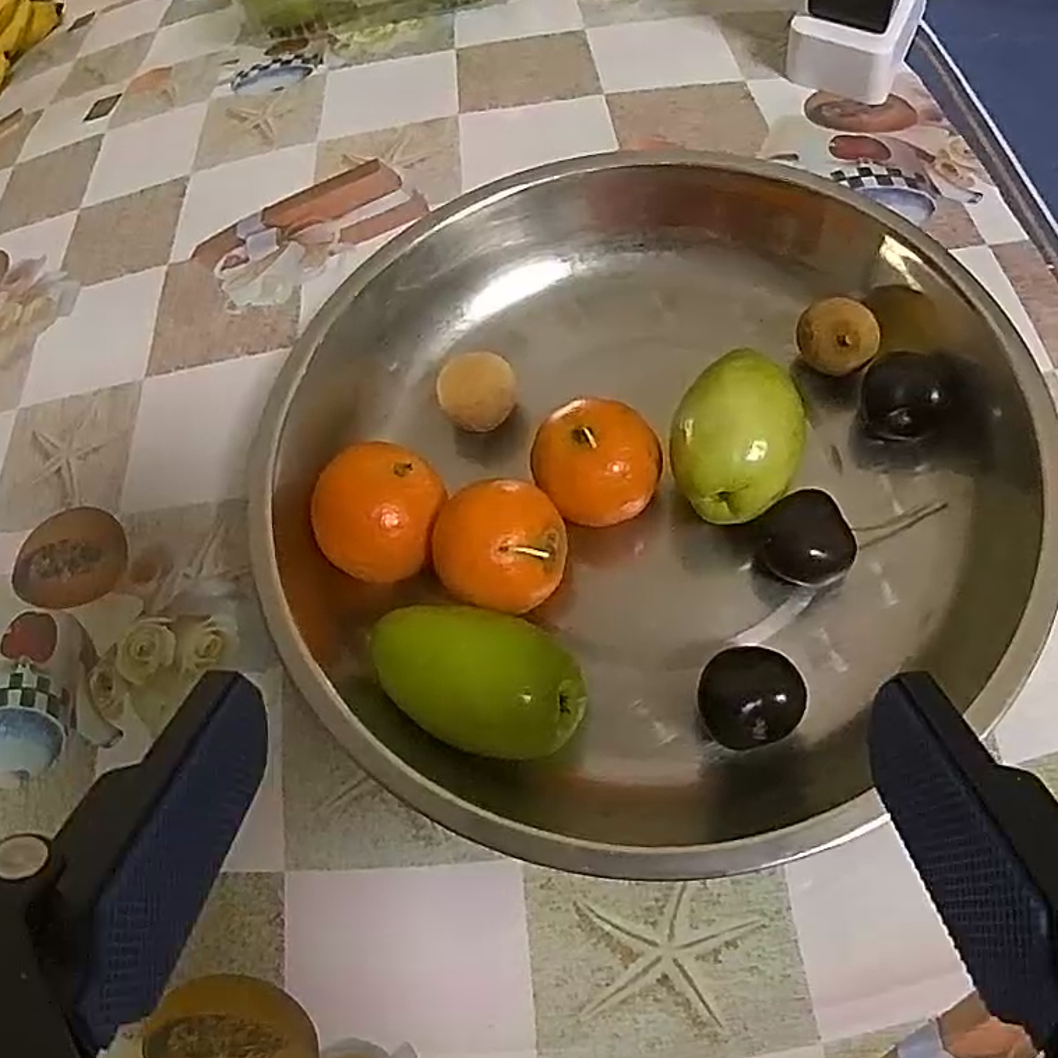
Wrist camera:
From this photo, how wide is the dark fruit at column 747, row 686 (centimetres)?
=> 2.7 centimetres
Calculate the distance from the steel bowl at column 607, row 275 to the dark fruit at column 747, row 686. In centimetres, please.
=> 15.8 centimetres
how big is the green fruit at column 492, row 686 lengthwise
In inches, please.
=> 2.2 inches
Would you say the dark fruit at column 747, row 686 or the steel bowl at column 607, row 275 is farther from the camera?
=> the steel bowl
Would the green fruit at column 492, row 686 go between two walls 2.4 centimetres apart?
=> nope
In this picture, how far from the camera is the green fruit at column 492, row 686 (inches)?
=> 7.9 inches
